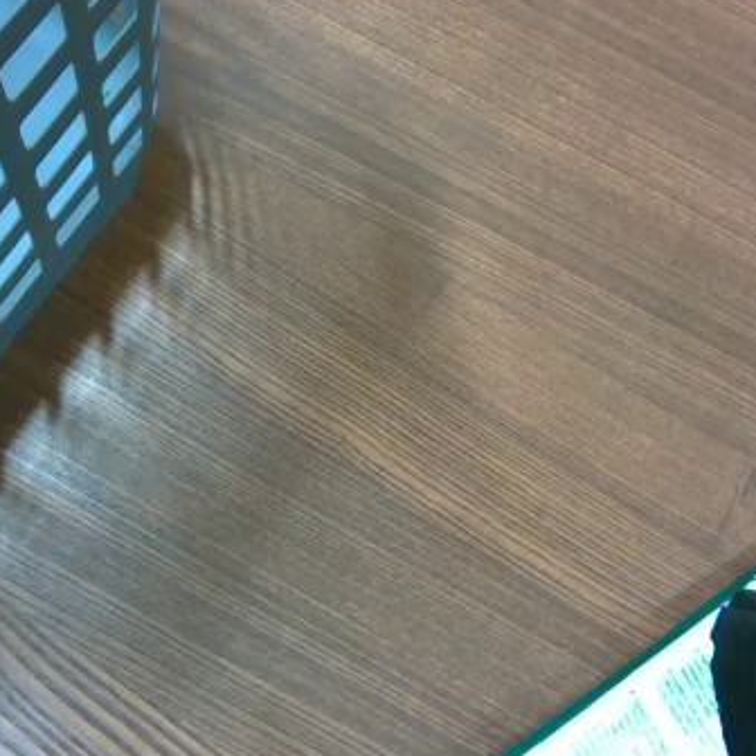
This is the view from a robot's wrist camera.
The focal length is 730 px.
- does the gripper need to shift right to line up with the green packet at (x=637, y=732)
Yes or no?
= yes
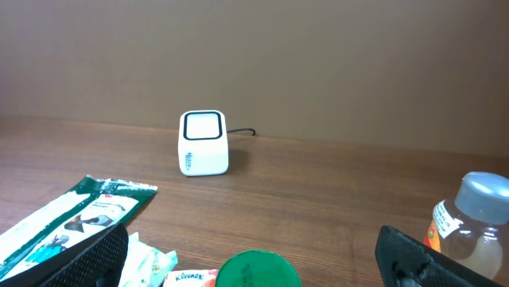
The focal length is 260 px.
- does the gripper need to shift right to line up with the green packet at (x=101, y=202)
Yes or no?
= no
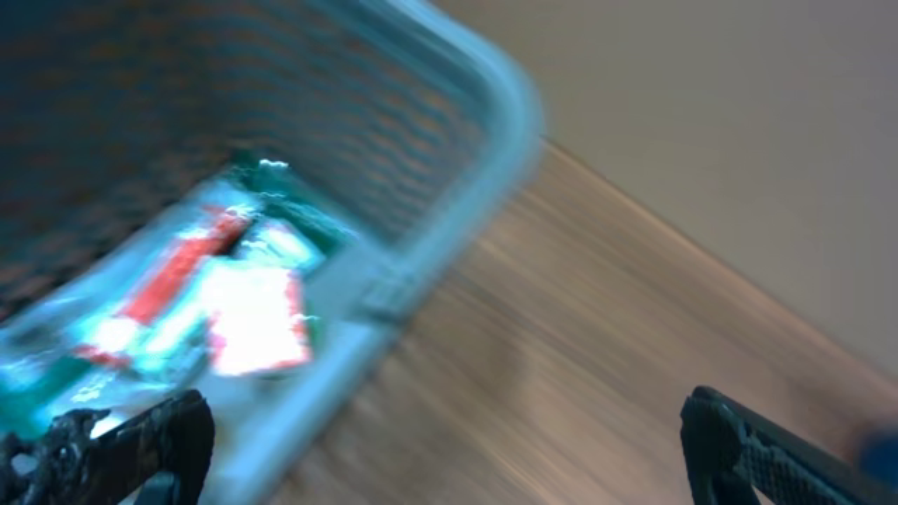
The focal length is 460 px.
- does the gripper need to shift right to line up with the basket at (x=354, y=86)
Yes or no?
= no
